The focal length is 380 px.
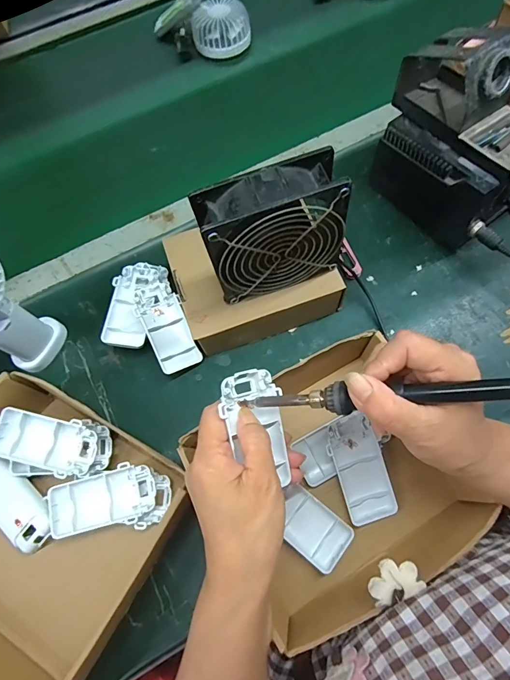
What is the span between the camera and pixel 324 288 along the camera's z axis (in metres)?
0.391

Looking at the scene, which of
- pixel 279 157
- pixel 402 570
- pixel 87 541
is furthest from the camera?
pixel 279 157

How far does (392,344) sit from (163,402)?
254 millimetres

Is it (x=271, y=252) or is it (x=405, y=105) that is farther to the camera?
(x=405, y=105)

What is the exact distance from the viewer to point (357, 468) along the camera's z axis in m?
0.351

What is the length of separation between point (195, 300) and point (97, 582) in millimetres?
284

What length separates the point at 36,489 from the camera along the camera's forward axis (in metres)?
0.367

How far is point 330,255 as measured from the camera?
36.0cm

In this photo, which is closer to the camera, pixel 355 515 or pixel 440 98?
pixel 355 515

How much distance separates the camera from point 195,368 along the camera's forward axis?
0.417m

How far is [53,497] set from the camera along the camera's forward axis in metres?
0.353

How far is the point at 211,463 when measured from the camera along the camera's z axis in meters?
0.254

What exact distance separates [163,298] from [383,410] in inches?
10.97

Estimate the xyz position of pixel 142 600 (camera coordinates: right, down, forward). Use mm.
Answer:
(-101, 235, 341)

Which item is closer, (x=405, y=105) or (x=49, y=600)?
(x=49, y=600)

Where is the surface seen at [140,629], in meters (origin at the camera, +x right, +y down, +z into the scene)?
(-0.101, 0.257, 0.335)

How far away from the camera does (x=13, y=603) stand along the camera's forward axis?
34.7 centimetres

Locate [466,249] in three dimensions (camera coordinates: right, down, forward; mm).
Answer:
(253, -108, 450)

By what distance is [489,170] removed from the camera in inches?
14.56

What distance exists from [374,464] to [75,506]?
278 mm

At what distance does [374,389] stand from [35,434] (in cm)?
31.5

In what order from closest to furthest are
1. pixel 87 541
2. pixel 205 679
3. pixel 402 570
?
pixel 205 679 → pixel 402 570 → pixel 87 541

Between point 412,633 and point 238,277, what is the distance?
0.289 metres
